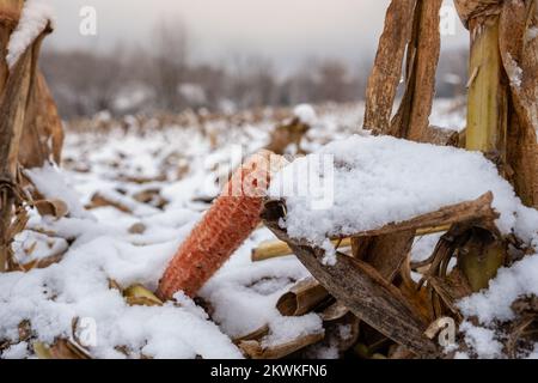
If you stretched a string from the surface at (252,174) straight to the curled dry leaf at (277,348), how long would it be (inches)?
It's about 5.5 in.
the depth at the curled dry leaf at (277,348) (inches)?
Estimated at 24.2 in.
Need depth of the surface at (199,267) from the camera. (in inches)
Roughly 25.4 in from the viewpoint.
